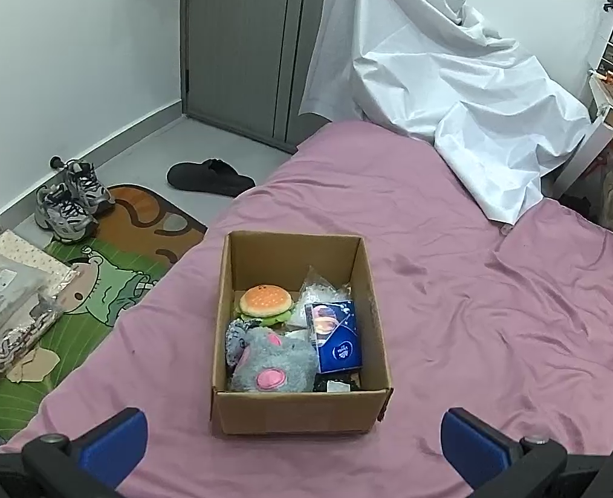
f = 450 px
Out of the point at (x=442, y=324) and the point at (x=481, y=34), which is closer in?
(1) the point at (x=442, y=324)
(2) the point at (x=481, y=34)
(1) the point at (x=442, y=324)
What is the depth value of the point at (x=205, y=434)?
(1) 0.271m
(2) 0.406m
(2) 0.406m
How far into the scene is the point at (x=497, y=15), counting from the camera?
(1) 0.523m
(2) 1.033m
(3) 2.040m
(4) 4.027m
(2) 1.033m
